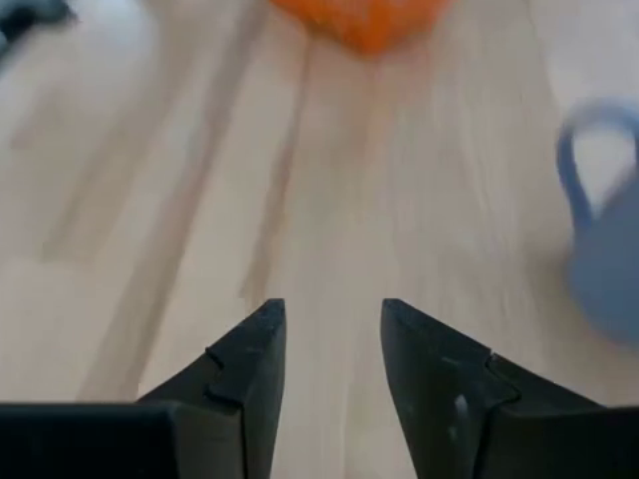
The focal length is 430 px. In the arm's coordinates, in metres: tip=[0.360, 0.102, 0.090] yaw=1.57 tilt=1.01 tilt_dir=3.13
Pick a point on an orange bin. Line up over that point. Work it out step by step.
Orange bin: pixel (369, 21)
Going straight down, the gripper lands at: (313, 419)
Offset right in the image ≈ 0.049 m
Offset up in the image ≈ 0.271 m
Image right, in the arm's axes = (cos(yaw), sin(yaw)) = (cos(1.57), sin(1.57)) = (0.001, 1.000)
Image up, in the arm's axes = (-sin(yaw), cos(yaw)) = (-1.000, 0.001)
Move = offset right · image right + offset up · image up = 0.049 · (0.001, 1.000) + 0.271 · (-1.000, 0.001) = (-0.271, 0.049) m
New position = tip + move = (0.360, 0.102) + (-0.271, 0.049) = (0.089, 0.151) m
Distance to move = √((-0.271)² + 0.049²) = 0.275 m
Already lined up (within 0.02 m)? 0.275 ≥ 0.02, so no
